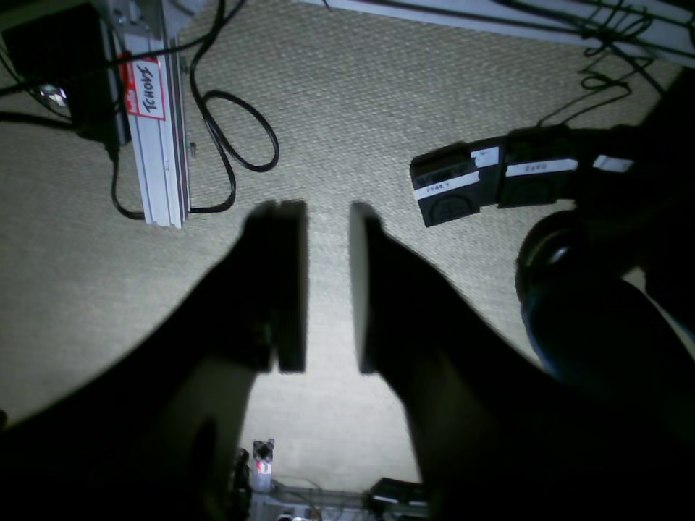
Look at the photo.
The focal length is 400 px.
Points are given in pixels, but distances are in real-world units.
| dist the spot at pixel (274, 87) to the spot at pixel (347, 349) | 663 millimeters |
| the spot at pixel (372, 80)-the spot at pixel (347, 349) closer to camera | The spot at pixel (372, 80) |
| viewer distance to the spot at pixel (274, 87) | 628 millimeters |
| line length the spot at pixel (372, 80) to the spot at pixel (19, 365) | 1175 millimeters |
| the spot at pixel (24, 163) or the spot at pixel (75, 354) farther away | The spot at pixel (75, 354) |
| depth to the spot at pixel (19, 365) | 1036 millimeters |
